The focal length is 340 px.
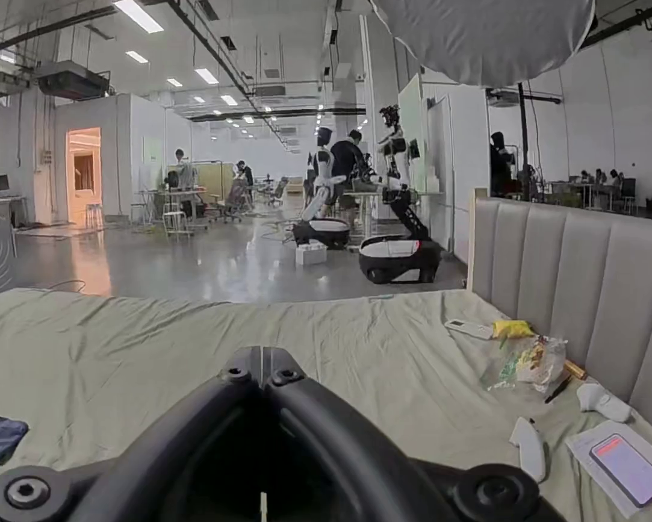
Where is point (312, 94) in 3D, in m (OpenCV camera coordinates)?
(-0.239, -4.001, 7.580)

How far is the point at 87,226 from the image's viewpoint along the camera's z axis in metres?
5.963

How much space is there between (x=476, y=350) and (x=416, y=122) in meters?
3.655

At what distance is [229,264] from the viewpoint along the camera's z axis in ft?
12.506

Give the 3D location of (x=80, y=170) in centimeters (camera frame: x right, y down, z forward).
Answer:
(-565.6, -195.2, 628.2)

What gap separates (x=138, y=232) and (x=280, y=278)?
386.4 centimetres

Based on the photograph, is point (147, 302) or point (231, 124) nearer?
point (147, 302)

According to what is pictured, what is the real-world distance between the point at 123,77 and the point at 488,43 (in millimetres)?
8597

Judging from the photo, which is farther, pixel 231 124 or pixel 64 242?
pixel 231 124

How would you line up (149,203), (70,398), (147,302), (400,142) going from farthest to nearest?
(149,203), (400,142), (147,302), (70,398)

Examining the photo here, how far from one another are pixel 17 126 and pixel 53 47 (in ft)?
6.782

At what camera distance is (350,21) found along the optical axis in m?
6.247

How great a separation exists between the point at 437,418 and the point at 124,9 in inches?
205.80

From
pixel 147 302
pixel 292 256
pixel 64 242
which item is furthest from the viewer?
pixel 64 242

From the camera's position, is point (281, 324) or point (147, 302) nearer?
point (281, 324)

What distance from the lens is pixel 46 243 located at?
14.414 feet

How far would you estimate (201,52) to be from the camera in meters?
6.472

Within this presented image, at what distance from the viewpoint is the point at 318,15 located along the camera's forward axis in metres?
6.550

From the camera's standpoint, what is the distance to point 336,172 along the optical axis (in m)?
4.154

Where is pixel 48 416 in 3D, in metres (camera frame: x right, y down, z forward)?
(-0.508, 0.332, 0.471)

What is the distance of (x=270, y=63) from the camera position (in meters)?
7.442

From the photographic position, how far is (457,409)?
0.614m

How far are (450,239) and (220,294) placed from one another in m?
2.512
